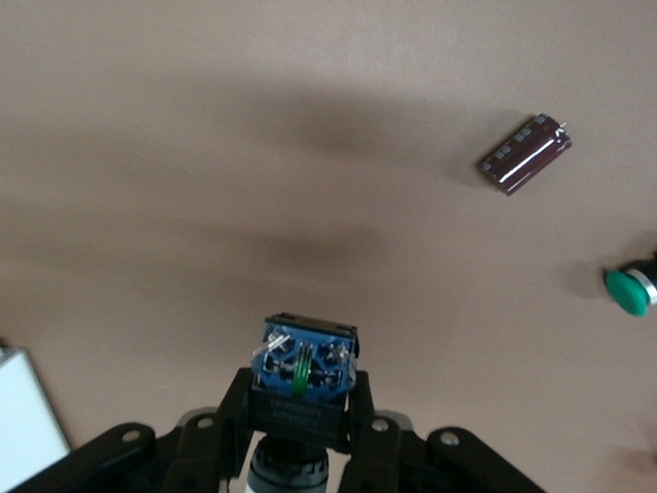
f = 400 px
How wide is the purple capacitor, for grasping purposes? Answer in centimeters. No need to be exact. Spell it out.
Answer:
three centimetres
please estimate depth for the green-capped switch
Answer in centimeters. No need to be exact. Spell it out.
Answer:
thirty centimetres
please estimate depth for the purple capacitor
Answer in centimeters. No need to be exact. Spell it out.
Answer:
twenty-six centimetres
